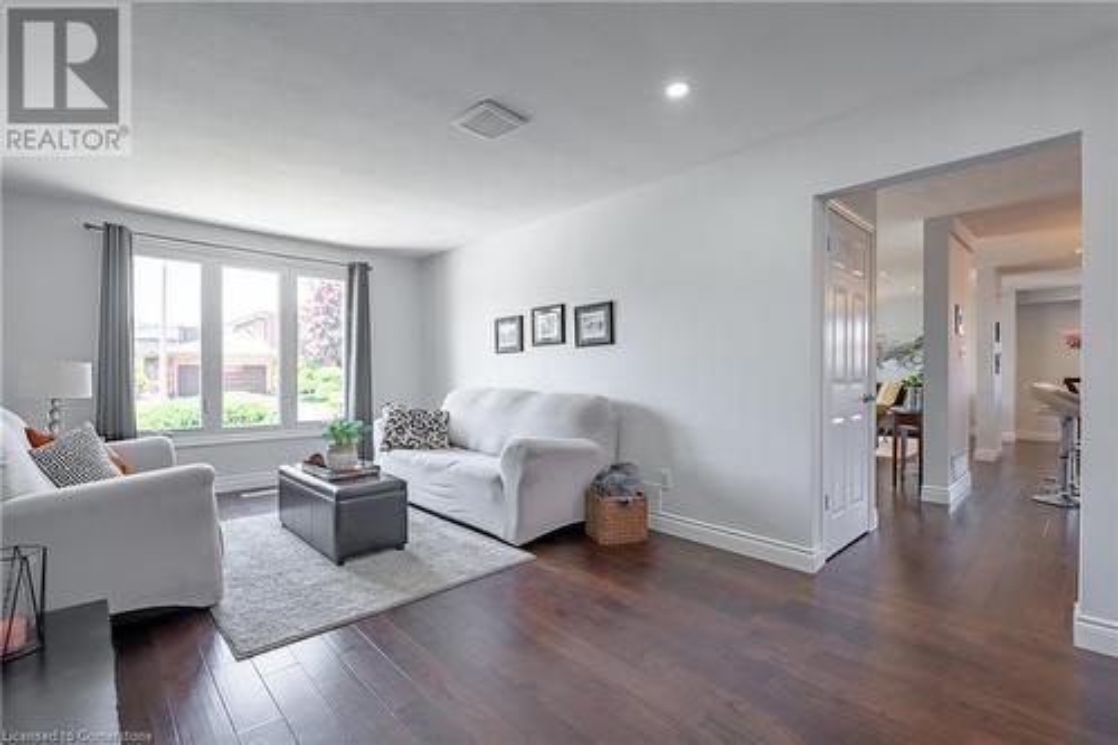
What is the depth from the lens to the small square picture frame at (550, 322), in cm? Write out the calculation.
Opposite edges: (548, 304), (548, 346)
Actual span parallel to the image plane ≈ 36.0 cm
Span in the image = 346 - 304 = 42 px
Focal length ≈ 520 px
Depth = focal length * actual span / span in the image = 520 * 36.0 / 42 = 445.7 cm
